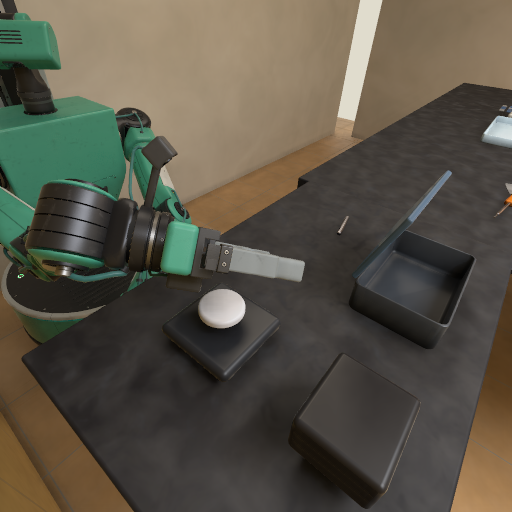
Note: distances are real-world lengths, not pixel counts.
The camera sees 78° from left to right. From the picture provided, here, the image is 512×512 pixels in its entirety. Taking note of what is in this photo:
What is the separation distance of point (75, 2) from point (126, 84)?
1.093ft

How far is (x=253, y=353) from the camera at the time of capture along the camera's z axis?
14.54 inches

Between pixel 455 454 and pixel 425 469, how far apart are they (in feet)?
0.125

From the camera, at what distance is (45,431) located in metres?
0.990

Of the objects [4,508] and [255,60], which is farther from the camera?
[255,60]

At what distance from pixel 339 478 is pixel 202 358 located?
173 mm

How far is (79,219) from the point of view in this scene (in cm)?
28.5

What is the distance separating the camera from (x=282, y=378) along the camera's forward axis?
36.5 cm

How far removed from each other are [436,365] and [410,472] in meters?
0.137

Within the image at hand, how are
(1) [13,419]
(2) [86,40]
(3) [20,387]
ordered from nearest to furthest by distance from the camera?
1. (1) [13,419]
2. (3) [20,387]
3. (2) [86,40]

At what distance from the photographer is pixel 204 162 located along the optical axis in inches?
82.72

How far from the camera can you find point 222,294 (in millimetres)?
386

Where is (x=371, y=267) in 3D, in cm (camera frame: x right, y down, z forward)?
(17.1, 1.7, 46.9)

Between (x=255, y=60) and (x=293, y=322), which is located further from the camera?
(x=255, y=60)

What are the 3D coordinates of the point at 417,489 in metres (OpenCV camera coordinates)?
(0.146, 0.212, 0.286)

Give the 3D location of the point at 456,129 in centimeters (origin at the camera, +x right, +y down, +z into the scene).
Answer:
(74.5, -47.0, 117.3)

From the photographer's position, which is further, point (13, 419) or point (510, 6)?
point (510, 6)

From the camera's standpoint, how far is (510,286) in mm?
1616

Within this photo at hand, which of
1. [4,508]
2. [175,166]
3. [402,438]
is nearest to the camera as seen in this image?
[402,438]

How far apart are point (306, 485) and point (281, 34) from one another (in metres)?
2.545

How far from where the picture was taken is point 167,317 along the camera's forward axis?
42.7cm

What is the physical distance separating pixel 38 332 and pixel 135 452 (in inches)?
39.54

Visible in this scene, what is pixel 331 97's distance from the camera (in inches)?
120.50
